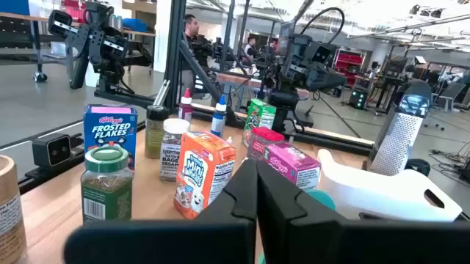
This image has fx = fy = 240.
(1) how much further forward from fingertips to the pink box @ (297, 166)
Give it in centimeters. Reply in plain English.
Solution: Along the tool axis, the pink box @ (297, 166) sits beyond the tool tip by 16.1 centimeters.
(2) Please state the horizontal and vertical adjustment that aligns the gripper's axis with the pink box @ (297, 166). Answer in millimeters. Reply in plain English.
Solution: The alignment correction needed for the pink box @ (297, 166) in the gripper's own frame is 67 millimeters to the right and 86 millimeters down.
